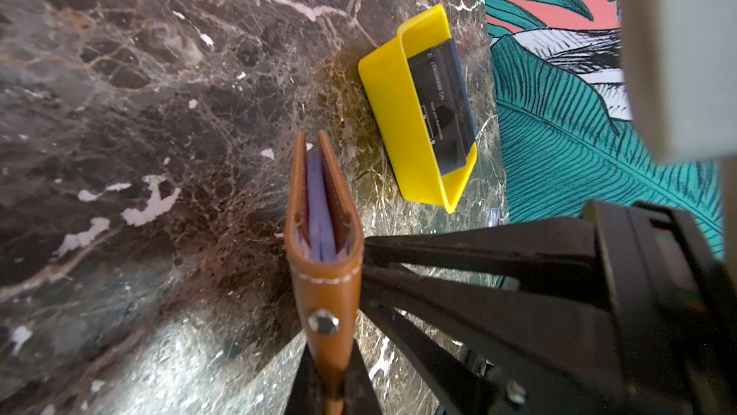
**Say how the jaws should travel, in their own frame, to arrive at the credit cards. In cm, please.**
Right 8.8cm, up 4.3cm, forward 15.7cm.

**Does the yellow tray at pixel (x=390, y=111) appear on the right-hand side relative to the gripper?**
Yes.

**What forward distance along the approach axis separates the fingertips from the yellow tray (cm)?**
About 14.4cm.

